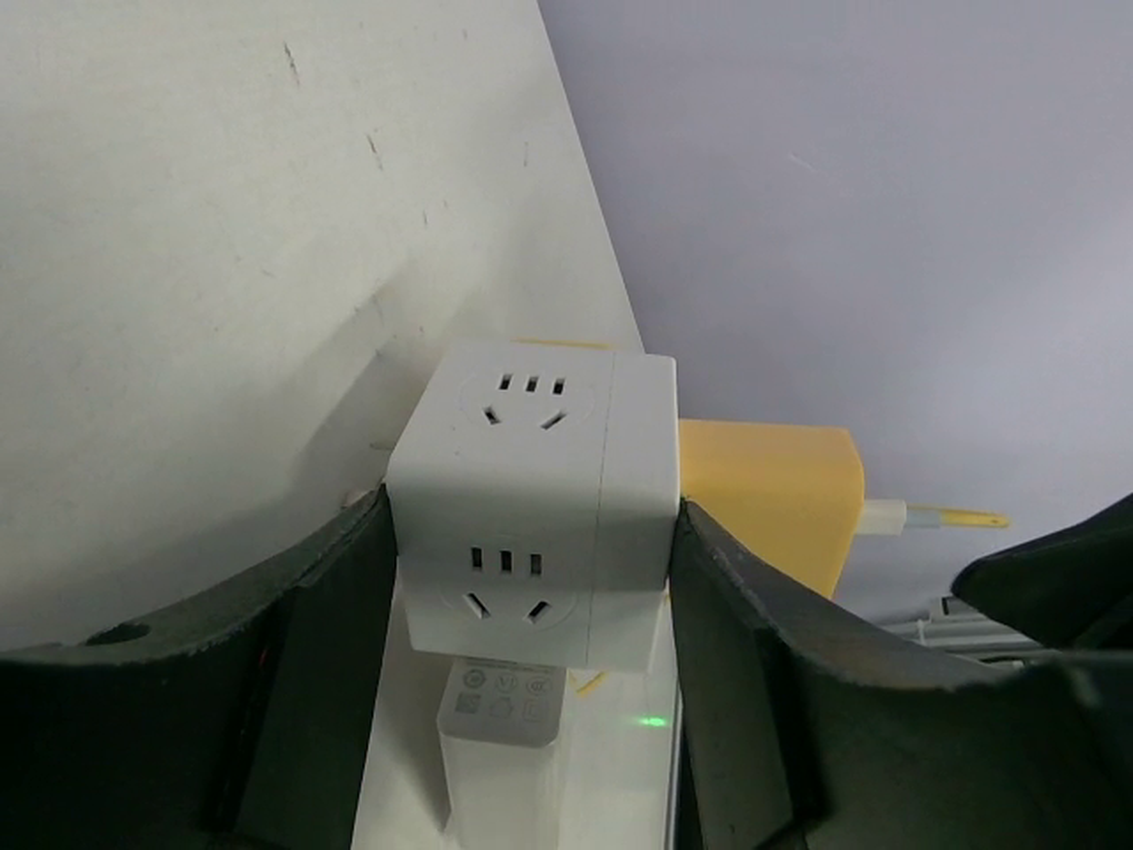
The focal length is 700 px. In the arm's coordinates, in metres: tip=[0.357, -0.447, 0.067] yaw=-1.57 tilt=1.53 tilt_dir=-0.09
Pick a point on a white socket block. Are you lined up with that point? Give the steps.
White socket block: at (533, 479)
Going straight down, the gripper lands at: (536, 511)
Gap right in the image: about -0.017 m
Gap up in the image: about -0.002 m
Image right, in the arm's axes = (cos(yaw), sin(yaw)) = (cos(-1.57), sin(-1.57)) = (0.001, -1.000)
Image up, in the arm's axes = (-sin(yaw), cos(yaw)) = (1.000, 0.001)
Move = gap right * image right + gap up * image up = -0.017 * (0.001, -1.000) + (-0.002) * (1.000, 0.001) = (-0.002, 0.017) m
Target = tip + move = (0.357, -0.447) + (-0.002, 0.017) = (0.355, -0.430) m
Distance to move = sqrt((-0.002)^2 + 0.017^2) = 0.017 m
Lined up (within 0.02 m)? 0.017 < 0.02, so yes
